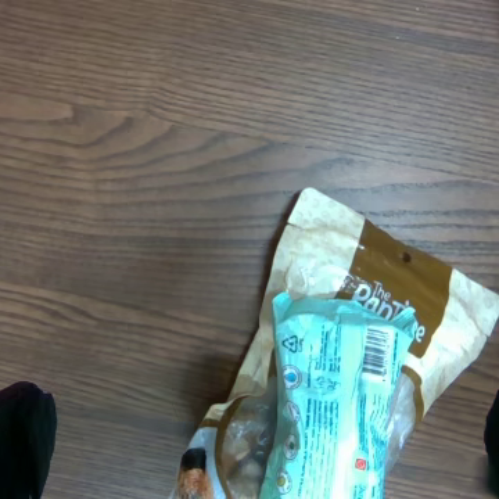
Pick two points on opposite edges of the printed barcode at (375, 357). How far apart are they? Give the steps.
Physical size: about 2.4 cm
Opposite edges: (373, 374), (381, 329)
Apparent size = sqrt((381 - 373)^2 + (374 - 329)^2) = 46 px
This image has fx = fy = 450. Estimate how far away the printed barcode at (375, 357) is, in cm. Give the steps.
Distance from the camera = focal length * physical size / apparent size = 450 * 2.4 / 46 = 23.5 cm
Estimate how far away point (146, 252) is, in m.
0.297
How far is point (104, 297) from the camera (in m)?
0.298
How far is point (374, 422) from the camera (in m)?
0.237
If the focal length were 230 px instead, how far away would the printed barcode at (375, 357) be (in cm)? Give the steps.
Distance from the camera = focal length * physical size / apparent size = 230 * 2.4 / 46 = 12.0 cm
